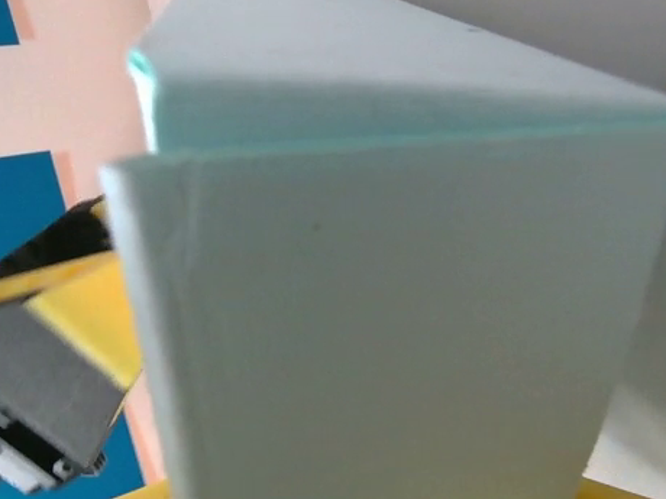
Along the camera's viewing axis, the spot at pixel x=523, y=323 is 52 mm out.
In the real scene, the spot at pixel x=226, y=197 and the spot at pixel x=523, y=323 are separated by 29 mm, point to point.
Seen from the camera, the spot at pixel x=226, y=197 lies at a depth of 42 mm.
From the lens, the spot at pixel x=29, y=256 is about 232 mm away.
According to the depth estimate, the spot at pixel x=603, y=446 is 108 mm from the camera.
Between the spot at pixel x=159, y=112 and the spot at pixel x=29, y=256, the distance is 216 mm.
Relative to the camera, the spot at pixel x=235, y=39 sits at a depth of 60 mm.
